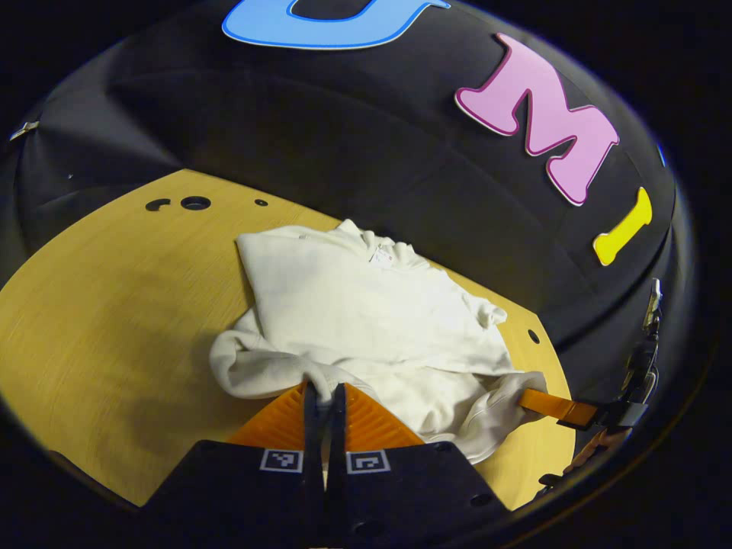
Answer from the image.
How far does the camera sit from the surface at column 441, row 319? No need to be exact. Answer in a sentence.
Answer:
It's roughly 36 cm from the lens.
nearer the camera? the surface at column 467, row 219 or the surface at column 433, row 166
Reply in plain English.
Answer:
The surface at column 433, row 166, by the look of it.
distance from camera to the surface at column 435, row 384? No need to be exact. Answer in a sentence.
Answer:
It's roughly 25 cm from the lens.
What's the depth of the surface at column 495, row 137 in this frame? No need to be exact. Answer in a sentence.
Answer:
Its depth is about 27 cm.
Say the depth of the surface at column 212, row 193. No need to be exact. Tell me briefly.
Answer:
36 cm from the camera.
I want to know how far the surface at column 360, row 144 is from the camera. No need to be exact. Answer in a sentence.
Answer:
I'd say 32 cm.
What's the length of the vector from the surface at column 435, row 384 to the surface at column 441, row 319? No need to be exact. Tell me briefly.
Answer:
About 13 cm.
